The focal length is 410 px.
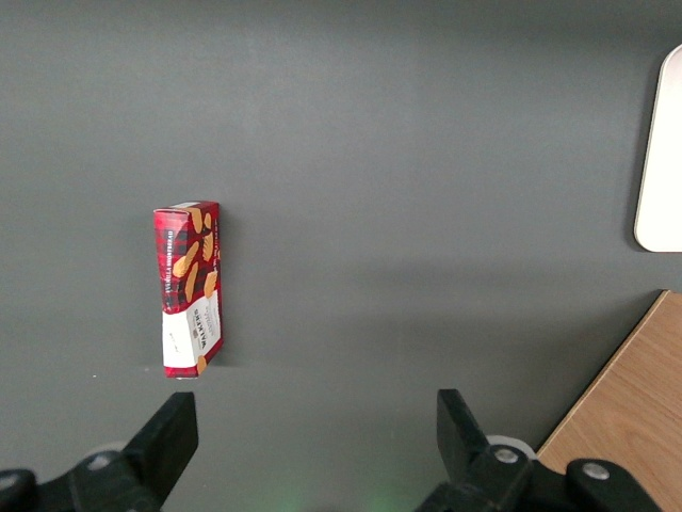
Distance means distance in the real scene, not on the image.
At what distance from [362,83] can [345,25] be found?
2.64 inches

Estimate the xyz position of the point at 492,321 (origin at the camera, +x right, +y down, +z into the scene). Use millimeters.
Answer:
(207, 84, 575)

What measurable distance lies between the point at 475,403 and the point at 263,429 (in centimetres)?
32.7

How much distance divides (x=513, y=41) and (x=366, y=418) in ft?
1.758

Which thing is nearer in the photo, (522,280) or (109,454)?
(109,454)

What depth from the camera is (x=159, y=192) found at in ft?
1.709

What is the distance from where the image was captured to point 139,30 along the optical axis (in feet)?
1.571

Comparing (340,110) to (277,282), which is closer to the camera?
(340,110)

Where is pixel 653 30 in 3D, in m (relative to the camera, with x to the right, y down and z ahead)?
(0.367, -0.274, 0.489)

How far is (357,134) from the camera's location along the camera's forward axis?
0.510m

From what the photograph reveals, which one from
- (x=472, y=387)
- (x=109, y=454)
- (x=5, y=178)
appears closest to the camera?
(x=109, y=454)

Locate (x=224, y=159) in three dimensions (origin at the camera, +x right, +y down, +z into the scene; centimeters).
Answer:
(-14.9, -12.7, 51.4)

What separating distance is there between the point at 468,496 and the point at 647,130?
599 millimetres

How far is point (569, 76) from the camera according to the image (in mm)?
498

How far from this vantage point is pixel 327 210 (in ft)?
1.751

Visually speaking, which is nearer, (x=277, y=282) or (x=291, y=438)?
(x=277, y=282)

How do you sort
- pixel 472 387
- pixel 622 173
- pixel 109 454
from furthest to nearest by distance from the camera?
pixel 472 387, pixel 622 173, pixel 109 454

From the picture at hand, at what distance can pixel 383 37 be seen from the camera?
48.3cm

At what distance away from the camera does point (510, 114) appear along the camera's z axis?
19.97 inches

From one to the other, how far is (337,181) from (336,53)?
14.9 cm

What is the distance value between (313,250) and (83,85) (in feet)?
1.112

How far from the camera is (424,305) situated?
0.567m

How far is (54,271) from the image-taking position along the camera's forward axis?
54.2 centimetres
